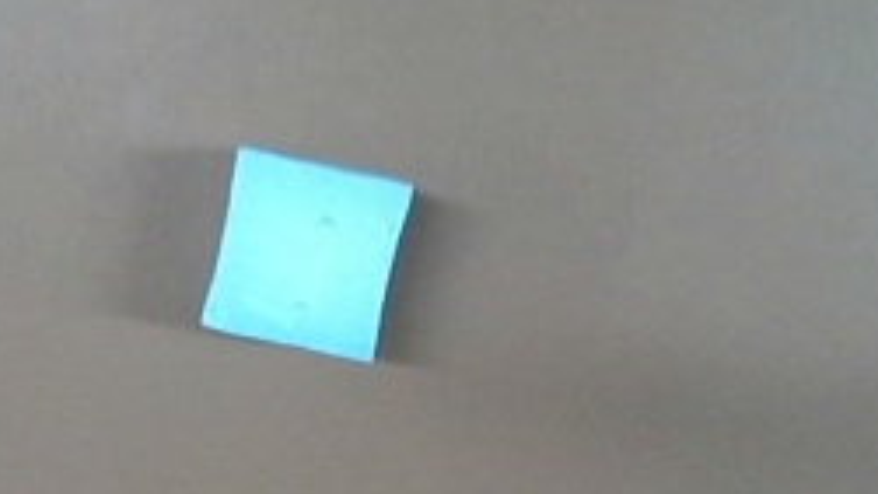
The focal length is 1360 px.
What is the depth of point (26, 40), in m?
0.502
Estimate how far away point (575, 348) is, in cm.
52.2
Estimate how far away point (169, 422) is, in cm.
53.0
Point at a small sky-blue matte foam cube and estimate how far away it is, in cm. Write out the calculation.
Position in the image: (309, 239)
Edge pixels: (288, 346), (327, 164)
Size in the image = √((327 - 288)² + (346 - 164)²) = 186 px
Physical size ≈ 6.2 cm
Distance = focal length × physical size / size in the image = 1360 × 6.2 / 186 = 45.3 cm
